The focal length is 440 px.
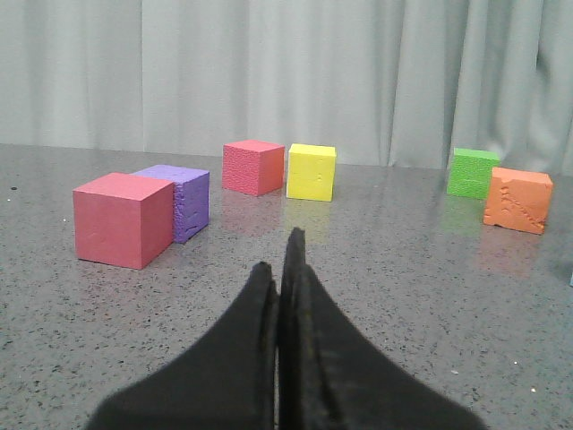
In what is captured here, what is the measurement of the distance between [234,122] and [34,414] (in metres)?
0.613

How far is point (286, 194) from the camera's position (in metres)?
0.580

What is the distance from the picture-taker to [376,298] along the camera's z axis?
34.4 cm

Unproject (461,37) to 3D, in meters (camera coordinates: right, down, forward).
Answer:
(0.297, -0.269, 0.755)

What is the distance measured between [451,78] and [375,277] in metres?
0.525

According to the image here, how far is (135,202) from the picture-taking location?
0.346 metres

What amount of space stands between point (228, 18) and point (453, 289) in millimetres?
575

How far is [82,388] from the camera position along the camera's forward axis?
235 millimetres

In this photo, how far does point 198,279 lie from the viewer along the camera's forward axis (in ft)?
1.165

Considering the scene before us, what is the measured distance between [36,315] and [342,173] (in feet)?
1.715

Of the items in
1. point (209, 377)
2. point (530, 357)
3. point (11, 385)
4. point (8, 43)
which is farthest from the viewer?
point (8, 43)

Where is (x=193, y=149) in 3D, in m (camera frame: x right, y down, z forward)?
(-0.168, -0.083, 0.790)

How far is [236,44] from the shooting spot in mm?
746

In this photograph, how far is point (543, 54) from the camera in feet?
2.529

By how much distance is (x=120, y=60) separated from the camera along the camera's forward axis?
0.745 m

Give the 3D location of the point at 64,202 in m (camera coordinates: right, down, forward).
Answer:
(-0.257, 0.008, 0.509)

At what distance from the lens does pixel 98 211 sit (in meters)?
0.356

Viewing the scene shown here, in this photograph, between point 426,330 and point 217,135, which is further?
point 217,135

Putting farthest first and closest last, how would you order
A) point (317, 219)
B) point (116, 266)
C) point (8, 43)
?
point (8, 43) → point (317, 219) → point (116, 266)

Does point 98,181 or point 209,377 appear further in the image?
point 98,181

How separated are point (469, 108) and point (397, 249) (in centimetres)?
44.8

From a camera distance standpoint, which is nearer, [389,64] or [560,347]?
[560,347]

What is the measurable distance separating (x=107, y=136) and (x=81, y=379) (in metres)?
0.609
